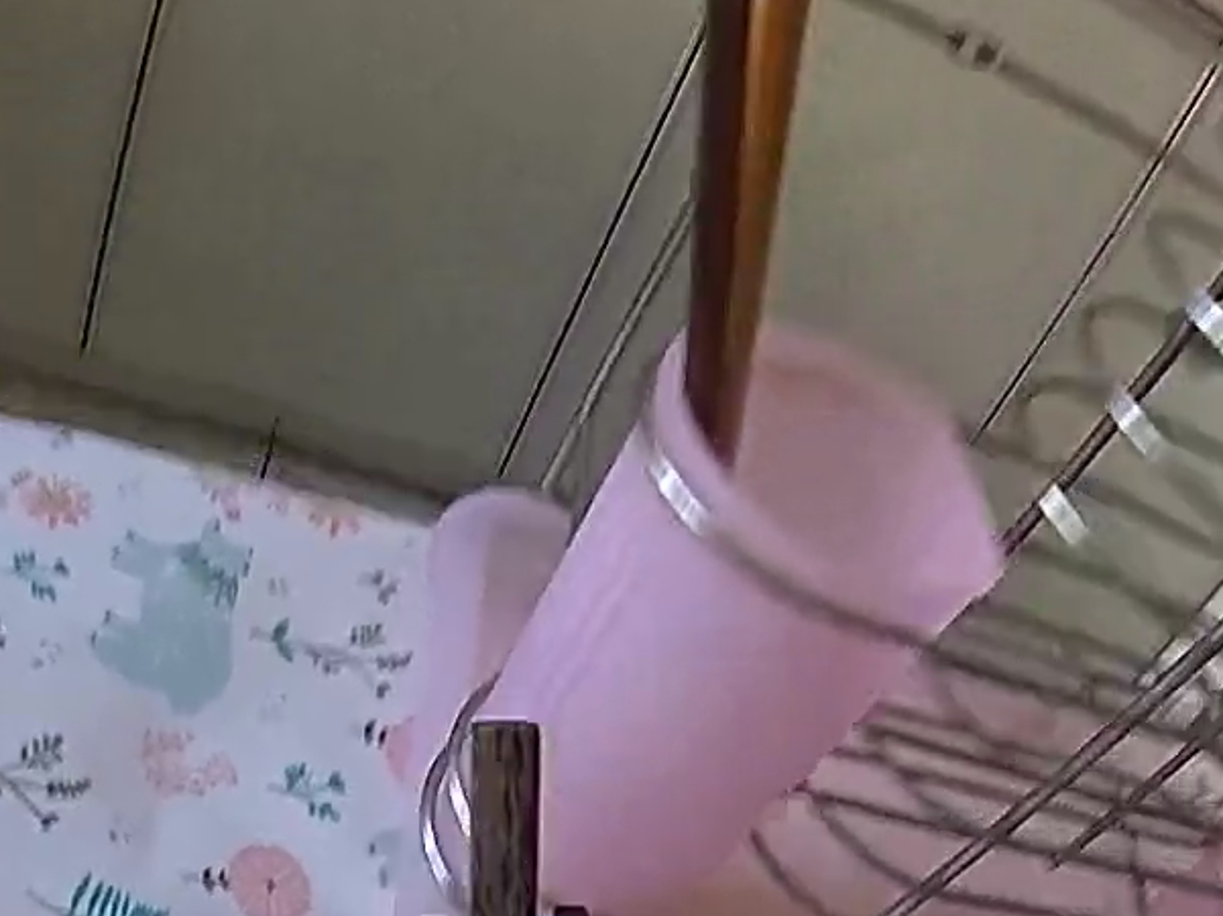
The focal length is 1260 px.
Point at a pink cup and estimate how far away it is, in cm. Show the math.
Location: (680, 691)
Edges: (566, 555), (865, 712)
Size in pixels = sqrt((865 - 566)^2 + (712 - 555)^2) = 338 px
Real size: about 5.5 cm
Distance = focal length * real size / size in pixels = 1260 * 5.5 / 338 = 20.5 cm
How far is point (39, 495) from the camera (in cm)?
33.8
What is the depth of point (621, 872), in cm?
23.4
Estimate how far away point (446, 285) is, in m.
1.01
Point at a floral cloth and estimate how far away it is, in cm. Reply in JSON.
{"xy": [82, 829], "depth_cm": 27.6}
